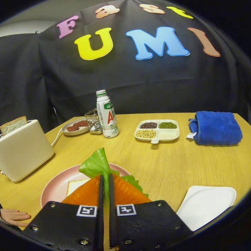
Depth to the lettuce at (97, 164), please.

Maybe 14.8 cm.

Seen from the camera, which is farther off, the toaster at (20, 151) or the spot at (128, 142)?

Looks like the spot at (128, 142).

The bench at (194, 164) and the pink plate at (55, 186): which one is nearer to the camera?

Looks like the pink plate.

What is the distance between the camera and the spot at (112, 86)?

About 73.0 cm.

